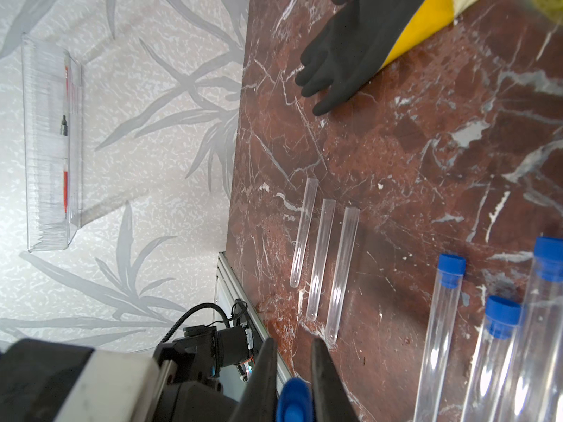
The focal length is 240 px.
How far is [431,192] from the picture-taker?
0.591 ft

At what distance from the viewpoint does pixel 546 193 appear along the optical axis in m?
0.125

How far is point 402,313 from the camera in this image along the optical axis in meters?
0.200

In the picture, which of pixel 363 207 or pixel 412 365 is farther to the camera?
pixel 363 207

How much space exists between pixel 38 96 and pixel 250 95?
0.400m

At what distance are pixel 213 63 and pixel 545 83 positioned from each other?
645mm

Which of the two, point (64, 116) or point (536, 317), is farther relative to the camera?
point (64, 116)

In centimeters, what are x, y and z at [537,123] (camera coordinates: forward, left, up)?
(12.9, -14.6, 4.6)

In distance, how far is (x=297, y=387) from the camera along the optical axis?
75 mm

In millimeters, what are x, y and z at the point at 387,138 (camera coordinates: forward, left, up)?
(217, -99, 63)

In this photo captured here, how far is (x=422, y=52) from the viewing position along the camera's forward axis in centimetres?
18.9

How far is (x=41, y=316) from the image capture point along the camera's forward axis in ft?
1.988

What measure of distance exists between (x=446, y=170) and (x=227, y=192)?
0.609 metres

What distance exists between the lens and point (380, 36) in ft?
0.644

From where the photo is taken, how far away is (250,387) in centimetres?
6.9

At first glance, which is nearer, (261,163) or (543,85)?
(543,85)

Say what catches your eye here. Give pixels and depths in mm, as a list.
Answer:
- bright-blue plastic stopper (292,401): 71 mm

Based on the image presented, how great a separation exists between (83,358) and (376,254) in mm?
212
